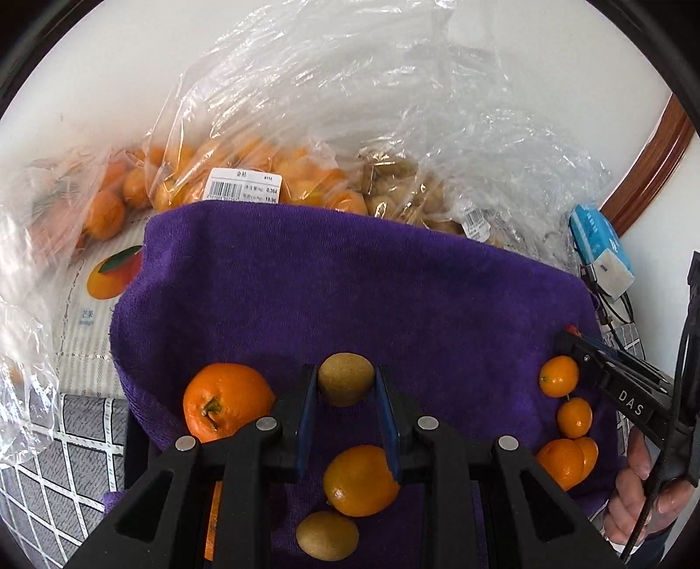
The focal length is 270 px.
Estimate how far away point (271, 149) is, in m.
0.164
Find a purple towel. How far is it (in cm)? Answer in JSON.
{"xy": [350, 285], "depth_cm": 16.0}
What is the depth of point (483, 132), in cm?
17.9
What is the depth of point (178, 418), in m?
0.092
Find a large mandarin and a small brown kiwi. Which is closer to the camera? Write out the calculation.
Large mandarin: pixel (228, 401), depth ~ 8.7 cm
Small brown kiwi: pixel (346, 381), depth ~ 11.3 cm
Depths: 8.7 < 11.3
Answer: large mandarin
